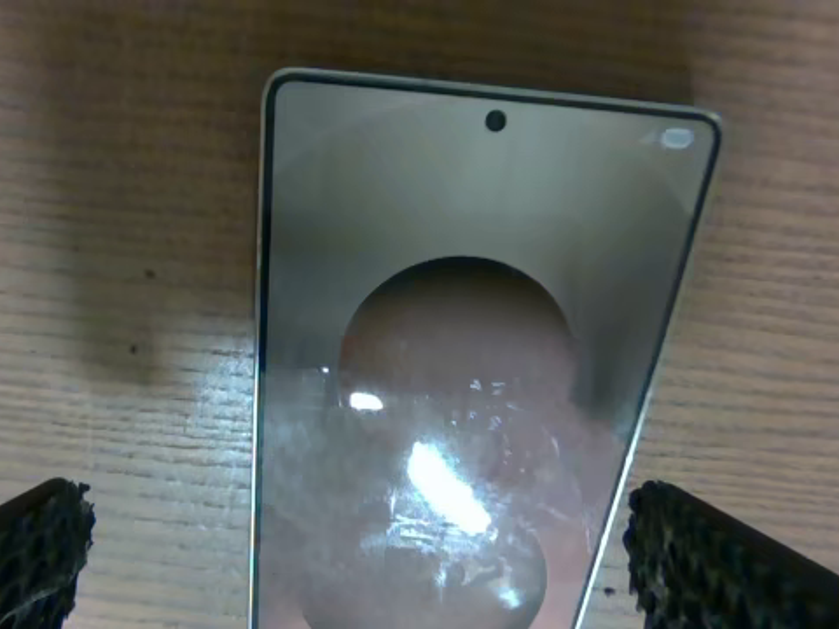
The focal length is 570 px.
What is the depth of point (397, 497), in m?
0.122
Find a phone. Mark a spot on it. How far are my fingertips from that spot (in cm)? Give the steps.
Where the fingertips would meet: at (356, 516), depth ≈ 9.5 cm
Phone: at (481, 210), depth ≈ 10.0 cm
Ahead = object depth − fingertip depth = 10.0 − 9.5 = 0.5 cm
Right of the fingertips ≈ 2.2 cm
Down from the fingertips ≈ -5.2 cm
Straight-line distance = √(ahead² + right² + down²) = √(0.5² + 2.2² + (-5.2)²) = 5.7 cm
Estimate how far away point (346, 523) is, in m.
0.126
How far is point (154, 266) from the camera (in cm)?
11.3
